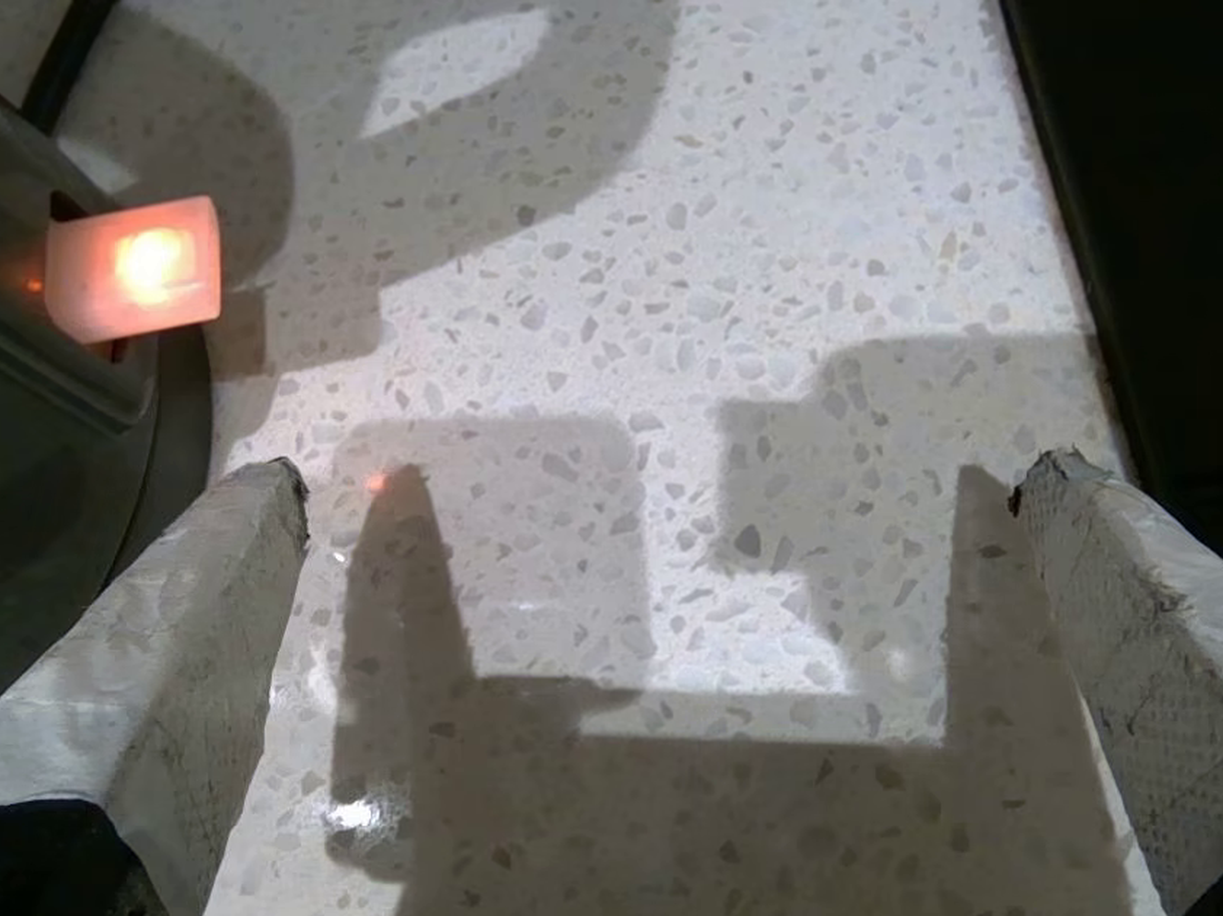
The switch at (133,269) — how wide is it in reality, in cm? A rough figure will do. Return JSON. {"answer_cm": 2}
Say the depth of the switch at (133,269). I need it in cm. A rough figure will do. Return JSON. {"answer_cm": 12}
